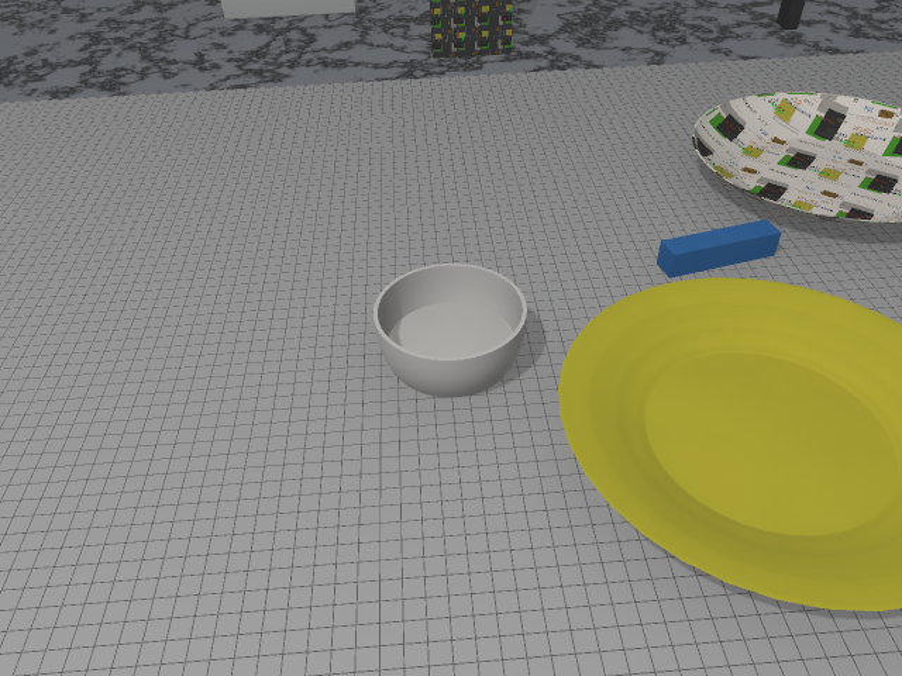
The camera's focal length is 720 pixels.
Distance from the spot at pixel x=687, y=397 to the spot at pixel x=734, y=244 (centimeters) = 12.1
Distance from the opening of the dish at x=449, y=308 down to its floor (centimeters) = 2.2
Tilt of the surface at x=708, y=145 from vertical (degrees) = 58
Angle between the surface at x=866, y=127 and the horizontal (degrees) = 28
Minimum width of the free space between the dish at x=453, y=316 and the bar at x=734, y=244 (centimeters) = 10.1
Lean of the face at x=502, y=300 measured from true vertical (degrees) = 7
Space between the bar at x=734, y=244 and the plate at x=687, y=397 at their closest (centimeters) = 2.9
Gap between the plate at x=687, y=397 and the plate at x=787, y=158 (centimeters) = 7.2
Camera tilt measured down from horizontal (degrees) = 41
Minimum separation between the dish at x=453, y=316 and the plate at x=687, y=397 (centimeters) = 2.3
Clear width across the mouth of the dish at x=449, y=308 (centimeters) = 7.1
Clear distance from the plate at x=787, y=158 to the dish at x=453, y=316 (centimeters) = 17.5
